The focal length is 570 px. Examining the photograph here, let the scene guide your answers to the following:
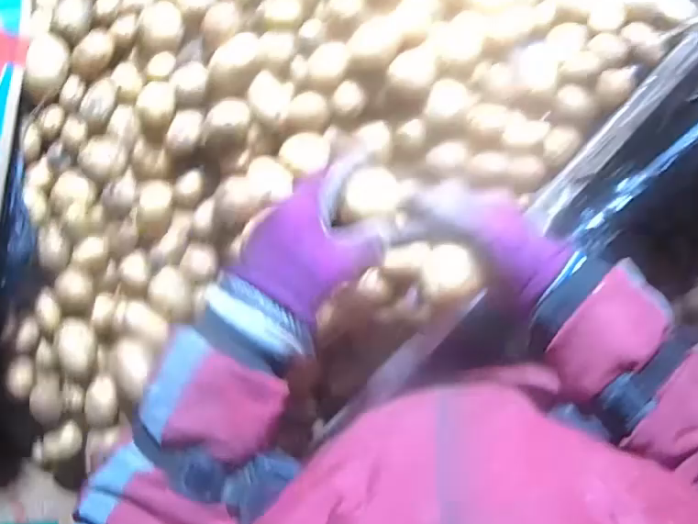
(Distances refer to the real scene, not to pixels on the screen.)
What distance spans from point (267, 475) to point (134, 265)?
27.9 cm

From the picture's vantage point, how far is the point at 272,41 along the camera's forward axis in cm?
53.0

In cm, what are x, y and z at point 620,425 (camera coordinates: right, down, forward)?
(17.3, 10.9, 32.7)

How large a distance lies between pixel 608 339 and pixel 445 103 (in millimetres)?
281

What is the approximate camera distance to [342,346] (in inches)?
22.29

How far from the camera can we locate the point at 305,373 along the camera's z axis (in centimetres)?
58.2

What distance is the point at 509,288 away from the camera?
0.395 meters

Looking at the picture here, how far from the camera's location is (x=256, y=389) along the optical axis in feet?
1.151

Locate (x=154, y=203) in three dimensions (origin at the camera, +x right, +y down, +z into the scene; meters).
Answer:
(-0.190, -0.055, 0.521)

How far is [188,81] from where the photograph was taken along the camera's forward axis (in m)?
0.522

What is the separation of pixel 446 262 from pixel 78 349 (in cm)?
36.3

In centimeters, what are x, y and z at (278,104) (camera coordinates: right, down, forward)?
(-7.2, -15.1, 53.3)

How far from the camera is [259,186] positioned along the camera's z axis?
0.545m

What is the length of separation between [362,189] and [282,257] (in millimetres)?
86

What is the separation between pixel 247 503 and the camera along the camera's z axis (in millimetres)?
354

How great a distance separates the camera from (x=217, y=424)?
34.0 centimetres
